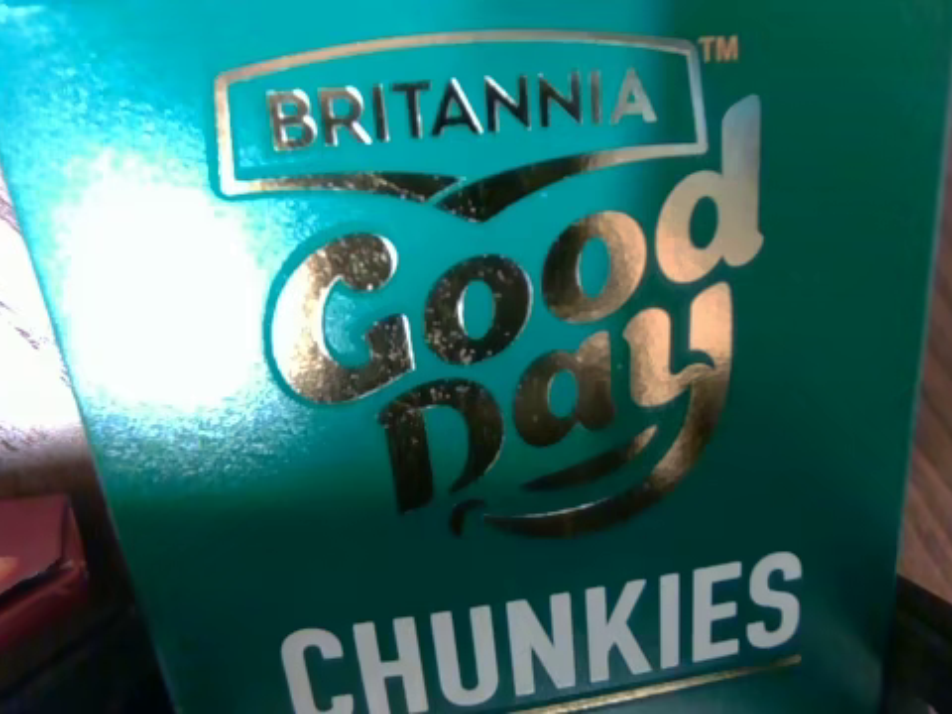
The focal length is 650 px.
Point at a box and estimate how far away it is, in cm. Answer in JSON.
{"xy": [482, 256], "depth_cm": 5.9}
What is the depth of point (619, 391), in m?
0.063
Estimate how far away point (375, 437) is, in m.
0.062
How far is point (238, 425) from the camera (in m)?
0.060
